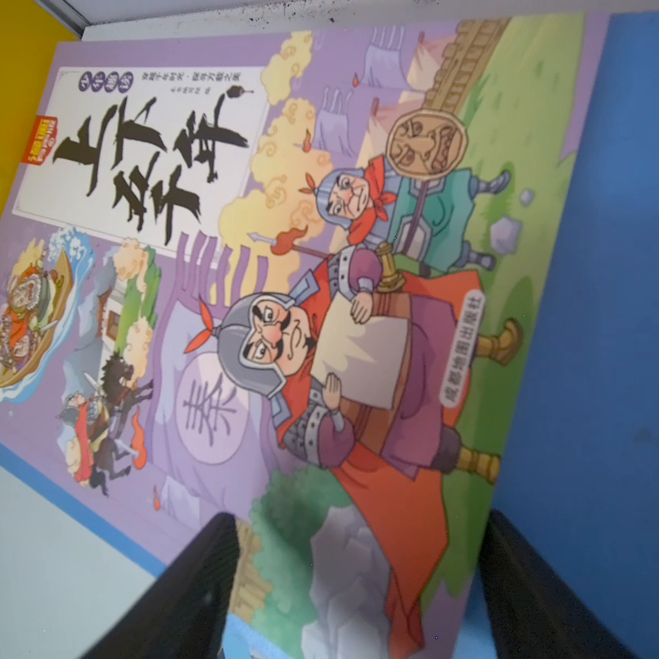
[request] I'm teleoperating. How do I nudge the gripper in its own frame to get to the cover at <256, 305>? [centimetres]
[reply] Measured from the fingertips in the gripper frame, the cover at <256, 305> lies 3.2 centimeters to the left, 4.0 centimeters up and 4.5 centimeters forward.
